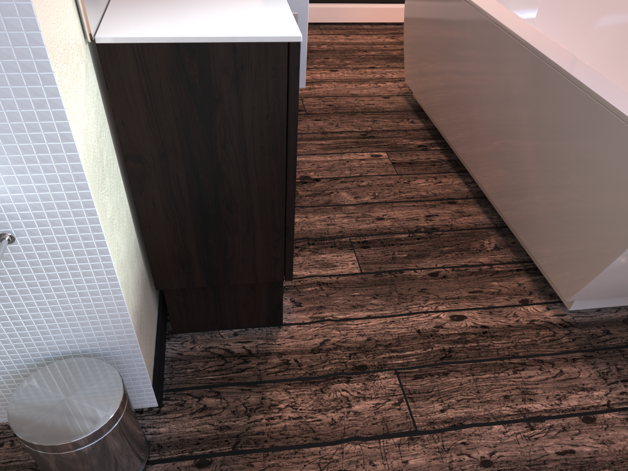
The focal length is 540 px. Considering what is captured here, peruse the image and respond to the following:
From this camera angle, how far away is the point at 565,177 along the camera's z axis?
1.54 m

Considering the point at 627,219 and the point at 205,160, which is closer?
the point at 205,160

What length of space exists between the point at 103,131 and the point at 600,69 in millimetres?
2193

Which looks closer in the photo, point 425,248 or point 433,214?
point 425,248

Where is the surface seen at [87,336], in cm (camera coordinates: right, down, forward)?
(-48, 17, 116)

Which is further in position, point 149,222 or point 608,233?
point 608,233

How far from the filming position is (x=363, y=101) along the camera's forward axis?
2926 millimetres

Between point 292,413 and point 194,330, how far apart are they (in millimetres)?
396

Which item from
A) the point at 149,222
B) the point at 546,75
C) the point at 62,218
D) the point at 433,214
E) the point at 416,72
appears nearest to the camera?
the point at 62,218

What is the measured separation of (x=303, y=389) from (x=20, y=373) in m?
0.69

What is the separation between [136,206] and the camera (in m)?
1.22

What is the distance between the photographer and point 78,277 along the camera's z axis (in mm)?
1027

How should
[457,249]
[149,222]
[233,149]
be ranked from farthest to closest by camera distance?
[457,249], [149,222], [233,149]

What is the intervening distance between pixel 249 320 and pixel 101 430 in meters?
0.62

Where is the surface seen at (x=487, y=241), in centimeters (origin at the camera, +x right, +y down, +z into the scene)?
(64, -6, 200)

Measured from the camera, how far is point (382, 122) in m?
2.74

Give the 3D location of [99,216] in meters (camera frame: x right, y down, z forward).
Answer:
(-0.37, -0.07, 0.93)

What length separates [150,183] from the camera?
1.18 metres

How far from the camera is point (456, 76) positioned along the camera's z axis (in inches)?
87.4

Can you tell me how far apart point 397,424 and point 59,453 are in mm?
794

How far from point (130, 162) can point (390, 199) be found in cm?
126

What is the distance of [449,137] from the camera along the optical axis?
7.84 feet

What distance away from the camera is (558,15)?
264cm
